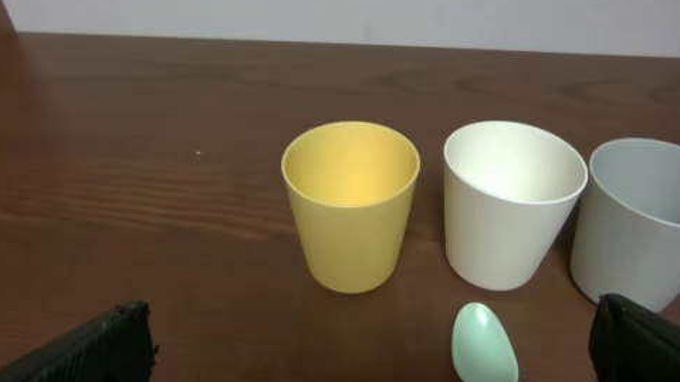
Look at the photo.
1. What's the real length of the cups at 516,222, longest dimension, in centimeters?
9.9 cm.
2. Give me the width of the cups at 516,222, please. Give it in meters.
0.069 m.
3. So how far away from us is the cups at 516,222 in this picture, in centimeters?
23.3 cm.
